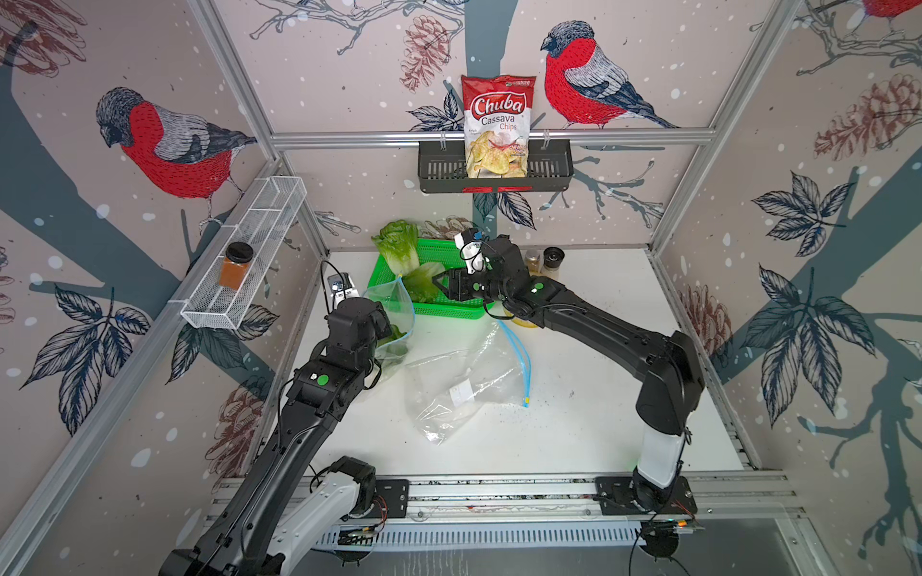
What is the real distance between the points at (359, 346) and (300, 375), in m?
0.089
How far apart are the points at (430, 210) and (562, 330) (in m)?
0.735
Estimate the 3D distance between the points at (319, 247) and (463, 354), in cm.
66.5
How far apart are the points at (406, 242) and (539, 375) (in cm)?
53.9
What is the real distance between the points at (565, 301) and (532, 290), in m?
0.061
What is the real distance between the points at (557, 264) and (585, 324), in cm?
53.4
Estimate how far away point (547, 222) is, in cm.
122.7
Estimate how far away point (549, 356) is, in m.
0.986
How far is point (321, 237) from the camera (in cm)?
122.6
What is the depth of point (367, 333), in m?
0.538
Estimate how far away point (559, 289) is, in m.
0.607
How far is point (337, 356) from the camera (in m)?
0.527
